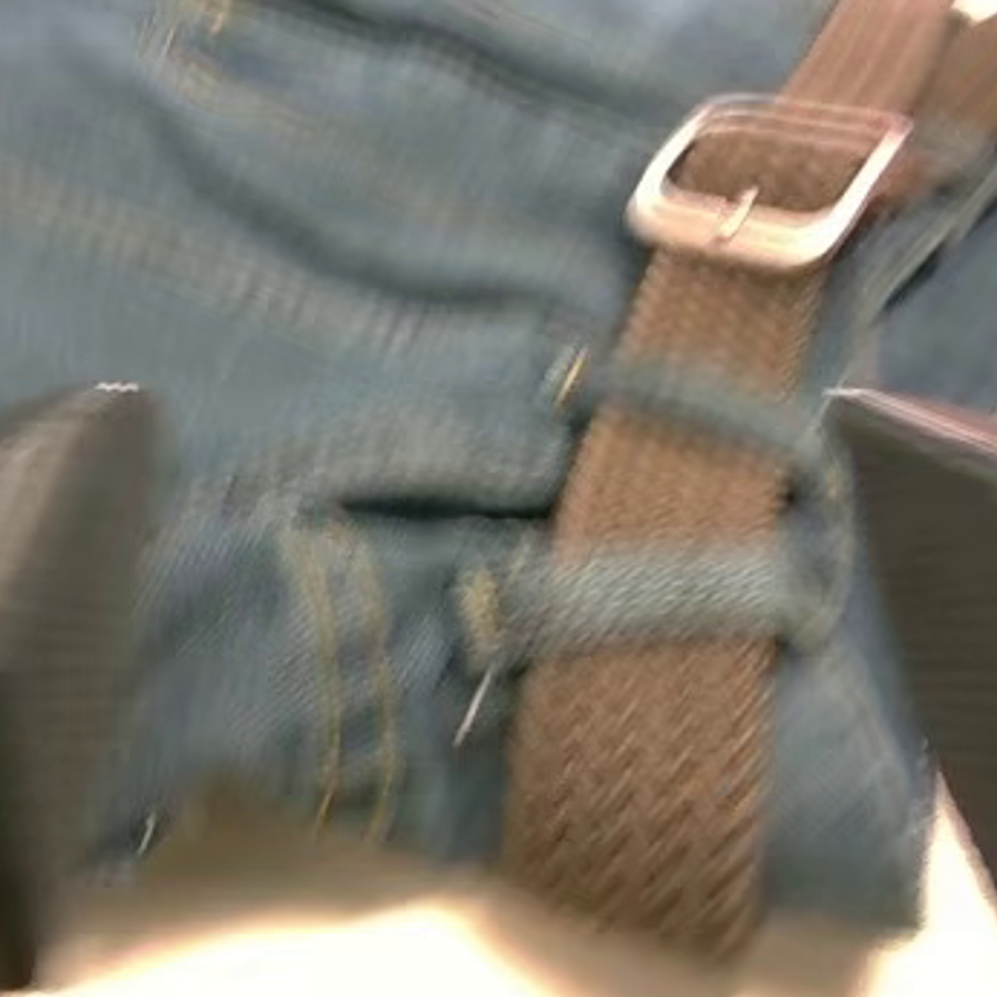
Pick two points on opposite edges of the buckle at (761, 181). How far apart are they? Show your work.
Real size ≈ 4.2 cm
Endpoints: (649, 166), (871, 196)
Size in pixels = √((871 - 649)² + (196 - 166)²) = 224 px
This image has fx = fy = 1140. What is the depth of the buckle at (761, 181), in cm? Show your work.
Distance from the camera = focal length × real size / size in pixels = 1140 × 4.2 / 224 = 21.4 cm
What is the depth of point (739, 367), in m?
0.193
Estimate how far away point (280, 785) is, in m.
0.138
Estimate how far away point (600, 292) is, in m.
0.214
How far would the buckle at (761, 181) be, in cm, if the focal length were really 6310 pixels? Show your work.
Distance from the camera = focal length × real size / size in pixels = 6310 × 4.2 / 224 = 118.3 cm
